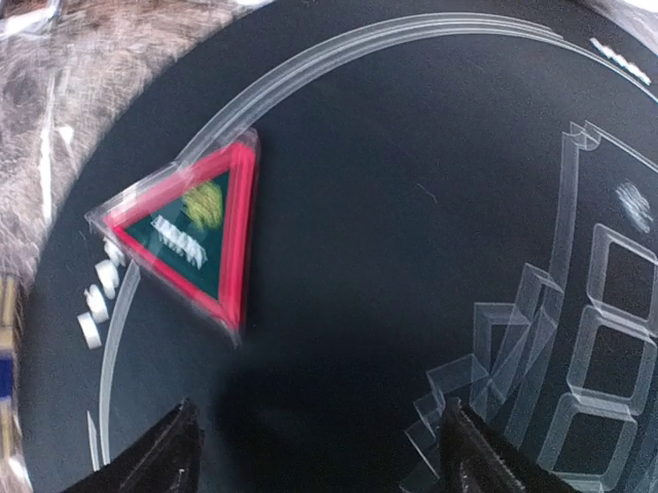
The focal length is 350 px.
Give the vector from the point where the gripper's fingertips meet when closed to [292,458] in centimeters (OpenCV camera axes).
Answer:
(-0.9, 1.8, 0.8)

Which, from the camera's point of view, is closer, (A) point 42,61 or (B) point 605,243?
(B) point 605,243

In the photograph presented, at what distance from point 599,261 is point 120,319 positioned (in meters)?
0.187

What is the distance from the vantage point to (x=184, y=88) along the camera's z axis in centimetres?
12.9

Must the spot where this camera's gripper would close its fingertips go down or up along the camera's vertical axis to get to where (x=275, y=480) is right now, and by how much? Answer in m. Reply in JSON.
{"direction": "down", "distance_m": 0.027}

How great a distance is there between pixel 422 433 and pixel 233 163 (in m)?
0.113

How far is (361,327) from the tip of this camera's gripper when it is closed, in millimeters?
34

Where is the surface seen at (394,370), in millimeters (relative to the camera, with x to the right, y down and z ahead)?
(24, 40, 107)

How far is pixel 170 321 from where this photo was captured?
111 millimetres

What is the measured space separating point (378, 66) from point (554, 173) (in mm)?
84

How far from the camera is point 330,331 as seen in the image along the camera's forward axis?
110mm

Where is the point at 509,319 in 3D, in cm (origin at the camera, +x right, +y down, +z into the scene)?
(6.6, 2.5, 10.9)

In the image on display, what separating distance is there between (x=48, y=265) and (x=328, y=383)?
0.396 feet

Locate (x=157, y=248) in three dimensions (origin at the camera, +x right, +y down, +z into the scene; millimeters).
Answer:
(-56, 0, 113)

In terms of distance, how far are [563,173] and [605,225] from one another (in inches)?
1.16

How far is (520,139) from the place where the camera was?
0.122 meters

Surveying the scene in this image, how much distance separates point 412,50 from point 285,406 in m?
0.146

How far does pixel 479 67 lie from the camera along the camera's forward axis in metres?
0.129

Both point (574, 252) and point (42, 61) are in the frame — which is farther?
point (42, 61)

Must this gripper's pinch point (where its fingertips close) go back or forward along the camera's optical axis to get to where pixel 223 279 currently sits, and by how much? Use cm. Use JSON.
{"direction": "forward", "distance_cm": 1.8}

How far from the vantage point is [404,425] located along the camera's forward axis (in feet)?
0.339

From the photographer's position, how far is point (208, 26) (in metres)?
0.138

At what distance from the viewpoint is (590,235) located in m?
0.114

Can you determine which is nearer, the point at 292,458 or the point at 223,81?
the point at 292,458

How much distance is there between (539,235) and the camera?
114 mm
